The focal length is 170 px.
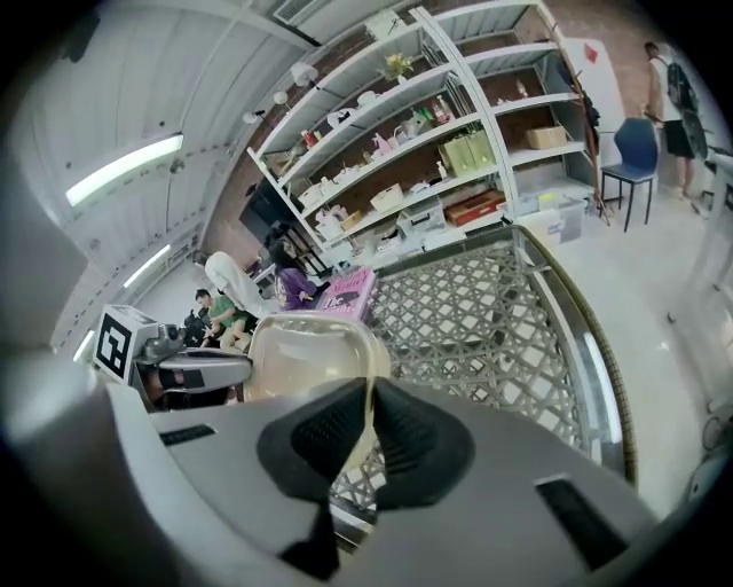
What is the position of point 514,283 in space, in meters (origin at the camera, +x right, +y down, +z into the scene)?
(0.256, -0.019, 0.256)

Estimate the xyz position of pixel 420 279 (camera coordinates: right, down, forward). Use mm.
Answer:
(128, -39, 429)

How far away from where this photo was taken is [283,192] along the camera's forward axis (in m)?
1.583

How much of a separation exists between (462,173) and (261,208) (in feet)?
7.772

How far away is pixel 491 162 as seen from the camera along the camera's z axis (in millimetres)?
984

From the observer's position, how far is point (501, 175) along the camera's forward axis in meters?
0.989

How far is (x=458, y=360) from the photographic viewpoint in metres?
0.227

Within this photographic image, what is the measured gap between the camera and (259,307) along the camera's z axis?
6.172 feet

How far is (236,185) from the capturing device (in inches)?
88.11

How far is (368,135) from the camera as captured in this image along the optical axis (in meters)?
1.499

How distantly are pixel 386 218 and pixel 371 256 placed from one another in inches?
21.77

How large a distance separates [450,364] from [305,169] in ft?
7.041

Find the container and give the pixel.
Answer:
[304, 355]

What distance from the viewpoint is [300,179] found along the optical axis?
6.015 feet

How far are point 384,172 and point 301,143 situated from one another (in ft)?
3.570

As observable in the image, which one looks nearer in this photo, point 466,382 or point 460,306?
point 466,382

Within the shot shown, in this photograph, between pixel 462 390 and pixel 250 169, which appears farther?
pixel 250 169

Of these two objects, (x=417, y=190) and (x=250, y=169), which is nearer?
(x=417, y=190)
